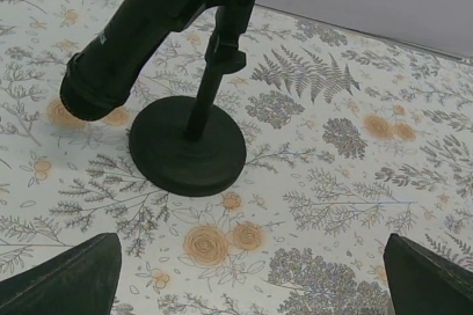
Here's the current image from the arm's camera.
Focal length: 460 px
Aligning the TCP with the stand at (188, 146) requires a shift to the left.
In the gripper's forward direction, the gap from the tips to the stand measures 23 cm.
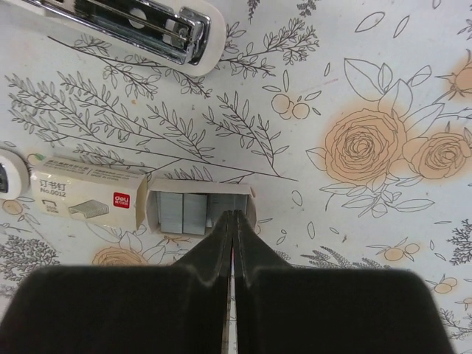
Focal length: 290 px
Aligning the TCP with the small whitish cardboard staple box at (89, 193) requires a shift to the left.
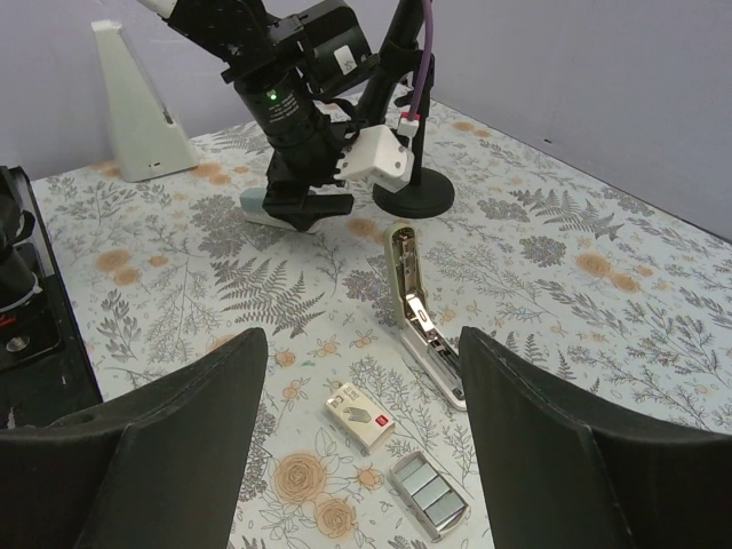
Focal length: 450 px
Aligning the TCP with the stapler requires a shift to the right.
